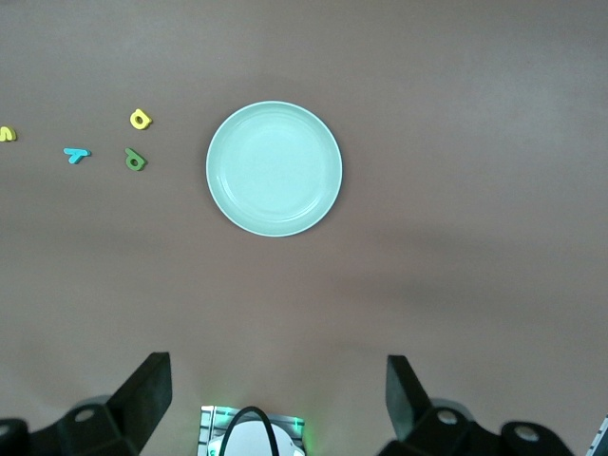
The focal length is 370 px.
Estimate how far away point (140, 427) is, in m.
0.122
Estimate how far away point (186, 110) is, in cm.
53.8
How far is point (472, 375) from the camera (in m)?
0.677
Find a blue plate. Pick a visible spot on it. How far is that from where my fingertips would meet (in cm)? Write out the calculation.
Where the fingertips would meet: pixel (282, 363), depth ≈ 16.4 cm
Blue plate: pixel (273, 157), depth ≈ 55.4 cm
Ahead = object depth - fingertip depth = 55.4 - 16.4 = 39.0 cm
Right of the fingertips ≈ -3.9 cm
Down from the fingertips ≈ -16.9 cm
Straight-line distance = sqrt(ahead^2 + right^2 + down^2) = sqrt(39.0^2 + (-3.9)^2 + (-16.9)^2) = 42.7 cm
